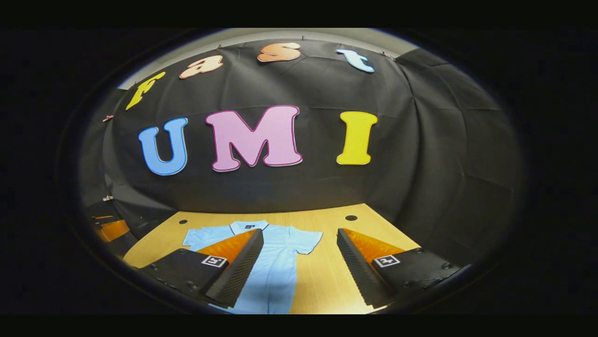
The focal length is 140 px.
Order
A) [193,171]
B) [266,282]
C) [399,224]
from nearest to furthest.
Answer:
[266,282] → [193,171] → [399,224]

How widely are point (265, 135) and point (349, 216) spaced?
55.8 cm

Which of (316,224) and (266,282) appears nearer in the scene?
(266,282)

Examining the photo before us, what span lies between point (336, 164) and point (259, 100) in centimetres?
43.6

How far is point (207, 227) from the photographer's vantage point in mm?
541

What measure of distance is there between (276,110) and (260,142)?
0.496ft

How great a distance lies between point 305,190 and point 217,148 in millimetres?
445

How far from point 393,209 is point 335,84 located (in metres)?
0.831

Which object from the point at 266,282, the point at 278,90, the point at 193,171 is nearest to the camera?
the point at 266,282

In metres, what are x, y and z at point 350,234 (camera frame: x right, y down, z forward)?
(0.052, 0.063, 0.127)

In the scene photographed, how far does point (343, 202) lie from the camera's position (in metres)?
0.727

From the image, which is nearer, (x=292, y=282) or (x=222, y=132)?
(x=292, y=282)

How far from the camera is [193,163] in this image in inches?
19.76

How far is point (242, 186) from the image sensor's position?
23.87 inches

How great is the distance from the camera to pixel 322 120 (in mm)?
495

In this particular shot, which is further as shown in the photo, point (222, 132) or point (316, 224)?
point (316, 224)

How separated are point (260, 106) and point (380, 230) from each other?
0.739m

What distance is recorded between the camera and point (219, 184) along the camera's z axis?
0.584 meters

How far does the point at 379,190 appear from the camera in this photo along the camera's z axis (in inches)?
27.46

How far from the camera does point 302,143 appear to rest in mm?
539

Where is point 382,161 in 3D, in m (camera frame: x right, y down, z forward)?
(0.423, -0.107, 0.618)

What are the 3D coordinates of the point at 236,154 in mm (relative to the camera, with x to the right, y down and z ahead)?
(-255, -115, 521)

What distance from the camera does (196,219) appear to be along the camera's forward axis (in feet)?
1.912
